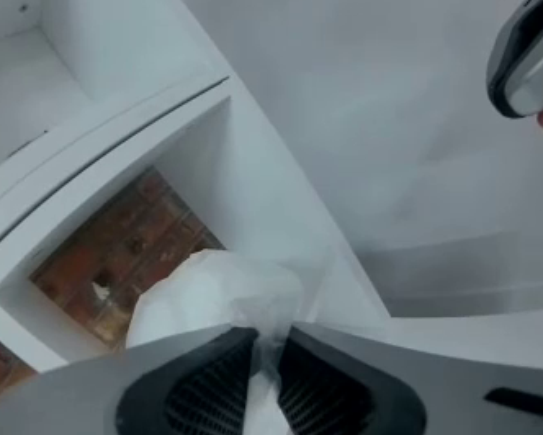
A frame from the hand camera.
Point (341, 79) appears at a camera distance of 496 mm.
The pack @ (205, 288) appears at a camera distance of 116 mm.
Point (390, 87) appears at a camera distance of 469 mm.
Point (84, 23) appears at a camera distance of 229 mm.
Point (264, 126) appears at a camera distance of 266 mm.
Point (164, 90) appears at a camera distance of 177 mm.
